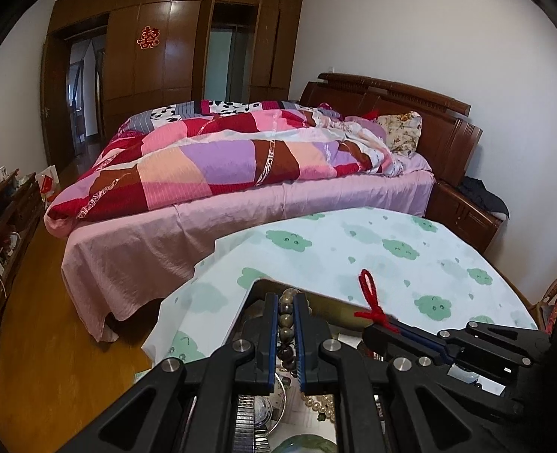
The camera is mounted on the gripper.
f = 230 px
Check whether the distance from the camera to the surface at (251, 121) is below 230 cm.
yes

In terms of distance to the camera, which is greater: the surface at (292, 72) or the surface at (126, 404)?
the surface at (292, 72)

Please estimate how far the surface at (167, 159) lies from the surface at (263, 93). I need it in centimeters.
roughly 278.3 cm

Let me know the depth of the surface at (368, 343). I need it in centimeters.
roughly 12.5 cm

How far is the surface at (263, 93) from me, looking through this camera in centimeters?
roughly 288.8 cm

please estimate depth for the surface at (167, 159)
I need it in centimeters.
roughly 66.3 cm

